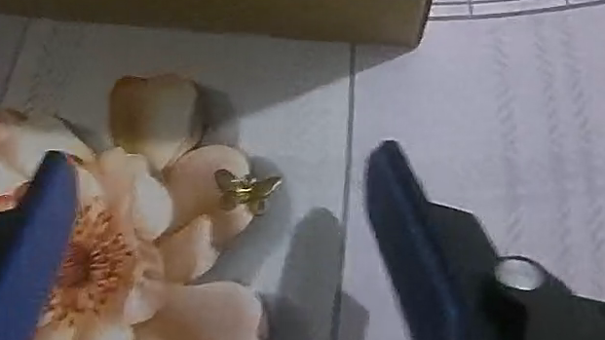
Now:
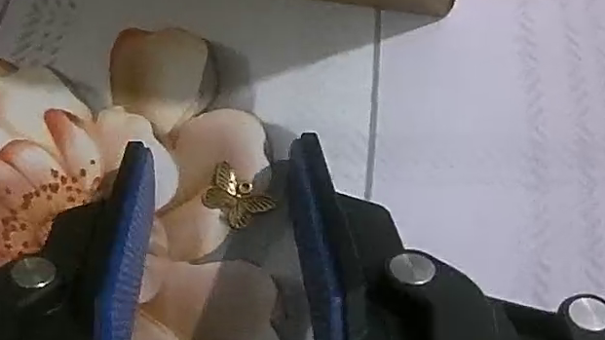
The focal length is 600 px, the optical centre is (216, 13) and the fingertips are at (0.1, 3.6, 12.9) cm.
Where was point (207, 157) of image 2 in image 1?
[198, 189]
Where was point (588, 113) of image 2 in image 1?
[560, 128]
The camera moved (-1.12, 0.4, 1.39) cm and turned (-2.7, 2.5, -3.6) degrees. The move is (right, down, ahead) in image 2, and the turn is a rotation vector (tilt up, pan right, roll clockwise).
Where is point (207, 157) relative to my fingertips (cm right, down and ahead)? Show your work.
In image 1: (198, 189)
Lens distortion: small
Without the rotation = (198, 189) rotated by (2.7, -2.5, 3.6) degrees = (162, 157)
Parallax in x = 162 - 207 = -45 px
Pixels from centre = 162 - 216 = -54 px
Depth = (focal length * move right - pixels from centre * move ahead) / parallax = (600 * (-1.12) - (-54) * 1.39) / (-45) = (-672 - (-75.06)) / (-45) = -596.94 / (-45) = 13.3 cm
Right of the camera = (x - centre x) * depth / focal length = (207 - 216) * 13.3 / 600 = -0.2 cm
Down from the camera = (y - centre y) * depth / focal length = (157 - 13) * 13.3 / 600 = 3.2 cm
From the fingertips = (right, down, depth) - fingertips = (-0.2, 3.2, 13.3) - (0.1, 3.6, 12.9) = (-0.3, -0.4, 0.4) cm
If I closed now, would that point be between the fingertips? yes
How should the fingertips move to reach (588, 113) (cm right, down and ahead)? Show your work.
In image 1: (560, 128)
Lens distortion: too large to triangulate
Depth by eye ≈ 12.5 cm
Right of the camera ≈ 9.1 cm
Down from the camera ≈ 2.4 cm
From the fingertips = (right, down, depth) - fingertips = (9.1, 2.4, 12.5) - (0.1, 3.6, 12.9) = (9.0, -1.2, -0.4) cm
If I closed now, would that point be between the fingertips? no
